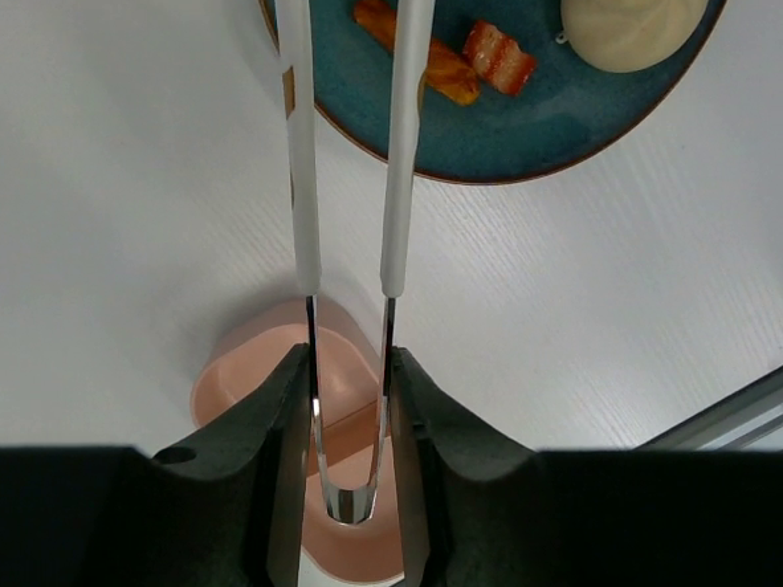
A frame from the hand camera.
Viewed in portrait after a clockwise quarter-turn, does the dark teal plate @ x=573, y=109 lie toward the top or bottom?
bottom
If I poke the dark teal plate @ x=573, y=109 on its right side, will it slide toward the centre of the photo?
yes
